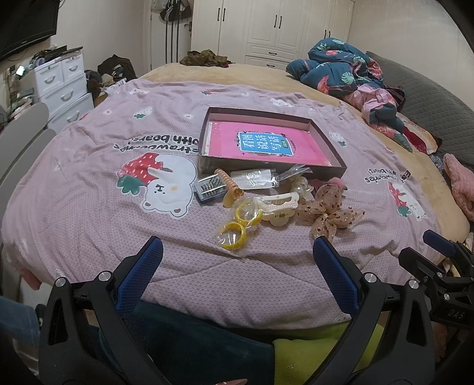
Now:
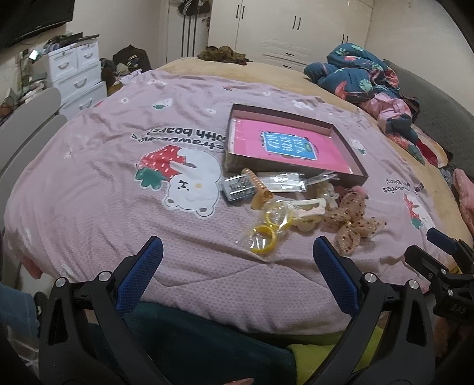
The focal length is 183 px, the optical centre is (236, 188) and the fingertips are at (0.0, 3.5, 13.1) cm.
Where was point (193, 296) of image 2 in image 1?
[169, 291]
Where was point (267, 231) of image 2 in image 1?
[237, 227]
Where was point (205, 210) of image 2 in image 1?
[179, 210]
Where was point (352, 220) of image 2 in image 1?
[328, 212]
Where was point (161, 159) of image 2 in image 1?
[140, 166]
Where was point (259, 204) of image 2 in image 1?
[230, 202]
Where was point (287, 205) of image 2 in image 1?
[257, 201]
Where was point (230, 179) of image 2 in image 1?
[202, 180]
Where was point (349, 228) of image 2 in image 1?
[324, 220]
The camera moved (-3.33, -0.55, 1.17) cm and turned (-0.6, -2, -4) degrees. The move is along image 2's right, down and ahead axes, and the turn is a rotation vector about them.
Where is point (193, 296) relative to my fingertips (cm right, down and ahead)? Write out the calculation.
In image 1: (169, 291)
Lens distortion: too large to triangulate
Depth: about 17.5 cm
Right of the camera: about -4.9 cm
Down from the camera: about 12.1 cm
Offset = (right, down, depth) - fingertips = (-4.9, 12.1, 17.5) - (0.0, 3.5, 13.1) = (-4.9, 8.6, 4.4) cm
Between the fingers? no
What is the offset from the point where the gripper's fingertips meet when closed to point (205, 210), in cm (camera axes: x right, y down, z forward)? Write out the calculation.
In image 1: (179, 210)
Lens distortion: too large to triangulate
Depth: about 24.8 cm
Right of the camera: about -4.4 cm
Down from the camera: about 2.9 cm
Offset = (right, down, depth) - fingertips = (-4.4, 2.9, 24.8) - (0.0, 3.5, 13.1) = (-4.4, -0.6, 11.7) cm
Between the fingers? no
